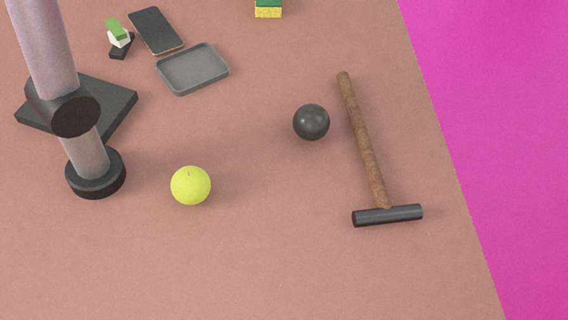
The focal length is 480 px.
the block at pixel (x=116, y=28) depth (from camera): 93.6 cm
the tray at pixel (x=191, y=68) z-depth: 95.6 cm
the phone at pixel (x=155, y=31) depth from viewpoint: 100.6 cm
the point at (x=113, y=169)/the point at (x=81, y=23) closer to camera: The point at (x=113, y=169)
depth to the ball at pixel (x=311, y=122): 82.0 cm
sensor-to-point at (x=407, y=178) distance: 83.6 cm
